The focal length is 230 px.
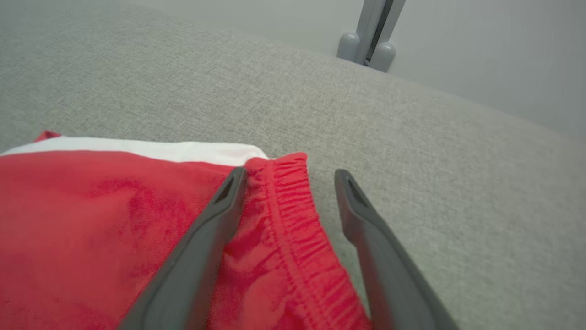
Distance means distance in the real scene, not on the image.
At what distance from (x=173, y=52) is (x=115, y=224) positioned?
14.8cm

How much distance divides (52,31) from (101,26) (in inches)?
1.78

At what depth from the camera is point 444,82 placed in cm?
41.7

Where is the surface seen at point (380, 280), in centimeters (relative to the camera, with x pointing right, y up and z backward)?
(2.5, -3.3, -6.1)

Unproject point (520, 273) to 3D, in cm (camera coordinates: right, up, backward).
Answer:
(11.3, -5.5, -10.3)

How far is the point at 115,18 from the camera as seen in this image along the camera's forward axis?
21.8 centimetres

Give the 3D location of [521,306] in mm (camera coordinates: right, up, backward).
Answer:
(107, -67, -95)

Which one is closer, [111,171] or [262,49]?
[111,171]

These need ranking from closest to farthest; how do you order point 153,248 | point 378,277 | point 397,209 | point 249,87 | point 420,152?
point 378,277, point 153,248, point 397,209, point 420,152, point 249,87

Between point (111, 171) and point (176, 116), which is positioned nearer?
point (111, 171)

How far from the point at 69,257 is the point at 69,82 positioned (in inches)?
5.39

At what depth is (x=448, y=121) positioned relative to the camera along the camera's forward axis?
0.532 feet

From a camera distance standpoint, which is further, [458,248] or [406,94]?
[406,94]

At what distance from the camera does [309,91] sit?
0.17 m

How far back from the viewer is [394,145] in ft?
0.46

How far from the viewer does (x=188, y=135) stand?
13.3 cm

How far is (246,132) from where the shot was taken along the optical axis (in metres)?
0.14

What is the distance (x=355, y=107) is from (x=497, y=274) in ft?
0.40

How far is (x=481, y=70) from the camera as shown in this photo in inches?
14.67

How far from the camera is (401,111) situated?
0.537 feet

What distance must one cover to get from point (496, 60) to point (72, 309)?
553mm

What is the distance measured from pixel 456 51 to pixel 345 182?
1.408ft

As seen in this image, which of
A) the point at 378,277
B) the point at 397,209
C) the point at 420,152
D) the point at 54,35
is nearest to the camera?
the point at 378,277
